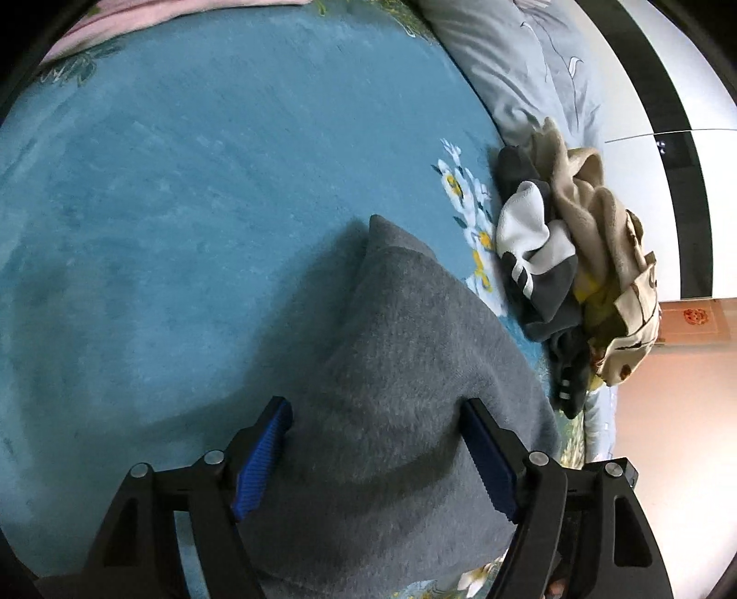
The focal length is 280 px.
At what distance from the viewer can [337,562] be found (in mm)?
72

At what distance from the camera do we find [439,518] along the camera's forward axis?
0.304ft

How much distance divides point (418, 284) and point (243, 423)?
102mm

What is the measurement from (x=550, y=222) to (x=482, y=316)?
280mm

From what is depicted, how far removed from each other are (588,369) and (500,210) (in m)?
0.265

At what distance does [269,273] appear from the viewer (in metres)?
0.132

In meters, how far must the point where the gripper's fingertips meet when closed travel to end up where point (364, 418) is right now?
0.038

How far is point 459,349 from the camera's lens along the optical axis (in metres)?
0.116

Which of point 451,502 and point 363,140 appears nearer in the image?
point 451,502

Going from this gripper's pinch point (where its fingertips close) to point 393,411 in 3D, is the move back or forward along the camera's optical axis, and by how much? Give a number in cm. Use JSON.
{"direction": "back", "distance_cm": 3.6}

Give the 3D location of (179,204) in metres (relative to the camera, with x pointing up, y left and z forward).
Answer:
(0.056, 0.090, 0.102)

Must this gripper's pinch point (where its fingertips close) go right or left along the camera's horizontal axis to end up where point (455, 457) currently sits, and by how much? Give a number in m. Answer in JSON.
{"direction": "right", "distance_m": 0.034}

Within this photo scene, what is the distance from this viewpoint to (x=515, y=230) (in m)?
0.277

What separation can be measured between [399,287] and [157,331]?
0.107 meters

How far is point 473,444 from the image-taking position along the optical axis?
9.6 centimetres

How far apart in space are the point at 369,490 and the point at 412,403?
35mm

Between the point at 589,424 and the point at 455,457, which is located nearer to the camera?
the point at 455,457

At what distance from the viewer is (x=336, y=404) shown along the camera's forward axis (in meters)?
0.096

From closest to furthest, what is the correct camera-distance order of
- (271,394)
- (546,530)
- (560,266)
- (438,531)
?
(546,530) → (438,531) → (271,394) → (560,266)

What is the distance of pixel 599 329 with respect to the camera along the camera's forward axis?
0.307 meters

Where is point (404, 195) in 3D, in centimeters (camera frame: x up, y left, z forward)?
(9.7, -2.5, 19.8)

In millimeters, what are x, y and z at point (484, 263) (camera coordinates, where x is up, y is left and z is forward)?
(60, -113, 262)

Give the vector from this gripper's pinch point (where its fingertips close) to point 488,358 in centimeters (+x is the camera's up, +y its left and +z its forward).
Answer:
(1.8, -5.8, 0.1)

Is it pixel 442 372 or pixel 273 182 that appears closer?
pixel 442 372

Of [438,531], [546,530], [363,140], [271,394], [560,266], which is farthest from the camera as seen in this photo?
[560,266]

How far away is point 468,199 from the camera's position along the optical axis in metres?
0.256
